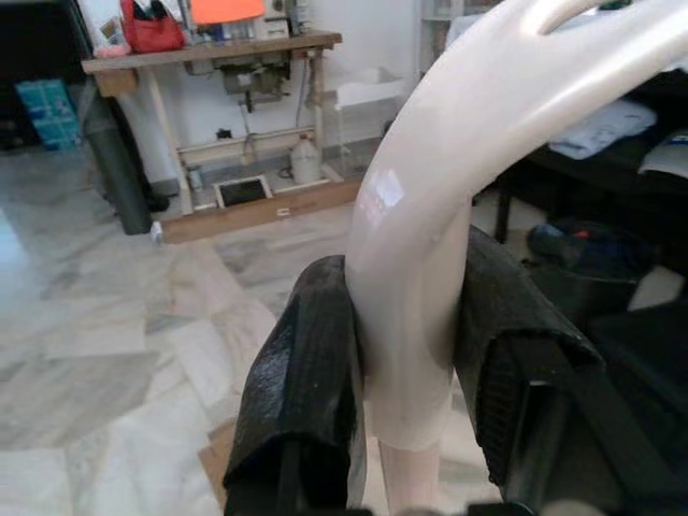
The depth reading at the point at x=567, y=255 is 40.0 inches.
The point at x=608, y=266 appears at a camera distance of 39.0 inches.
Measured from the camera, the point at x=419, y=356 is 3.0 inches away.
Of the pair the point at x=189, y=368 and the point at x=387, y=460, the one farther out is the point at x=189, y=368.
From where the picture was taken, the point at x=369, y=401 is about 3.6 inches away.
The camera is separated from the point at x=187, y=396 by 41.8 inches.
